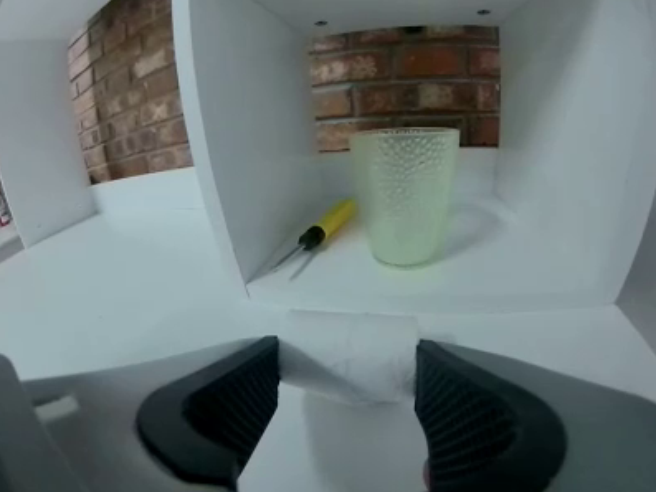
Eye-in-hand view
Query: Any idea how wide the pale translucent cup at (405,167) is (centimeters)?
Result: about 6.6 centimeters
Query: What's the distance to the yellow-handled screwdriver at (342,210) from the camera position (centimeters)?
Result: about 27.9 centimeters
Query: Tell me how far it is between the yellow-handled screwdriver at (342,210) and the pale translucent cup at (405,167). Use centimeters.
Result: about 13.3 centimeters
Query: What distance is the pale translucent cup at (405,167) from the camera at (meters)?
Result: about 0.155 meters
